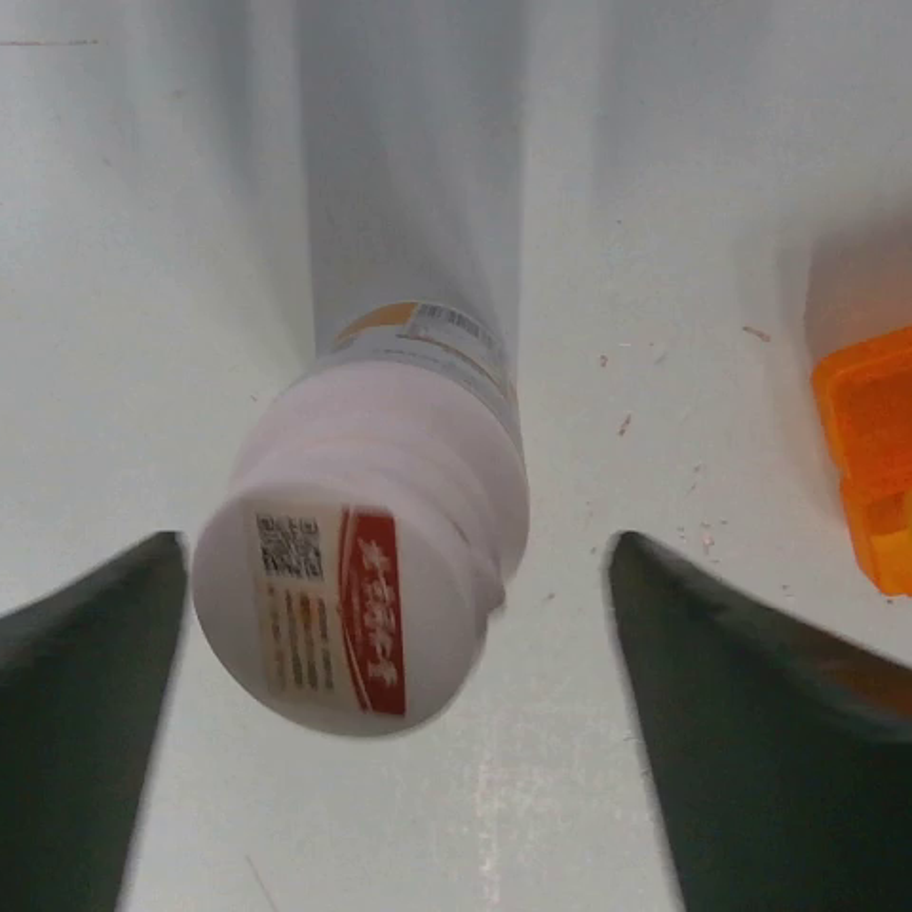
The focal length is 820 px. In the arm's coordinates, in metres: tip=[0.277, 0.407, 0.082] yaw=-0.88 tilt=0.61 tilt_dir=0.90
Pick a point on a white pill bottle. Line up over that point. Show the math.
White pill bottle: pixel (358, 551)
Going straight down, the gripper lands at: (399, 553)
Gap right in the image ≈ 0.002 m
Gap up in the image ≈ 0.020 m
Image right, in the arm's axes = (cos(yaw), sin(yaw)) = (cos(-0.88), sin(-0.88)) = (0.637, -0.771)
Image up, in the arm's axes = (-sin(yaw), cos(yaw)) = (0.771, 0.637)
Move = gap right × image right + gap up × image up = 0.002 × (0.637, -0.771) + 0.020 × (0.771, 0.637) = (0.017, 0.011) m
New position = tip + move = (0.277, 0.407) + (0.017, 0.011) = (0.294, 0.418) m
Length of the move = √(0.017² + 0.011²) = 0.02025 m
Lined up already (within 0.02 m)? 0.02025 ≥ 0.02, so no
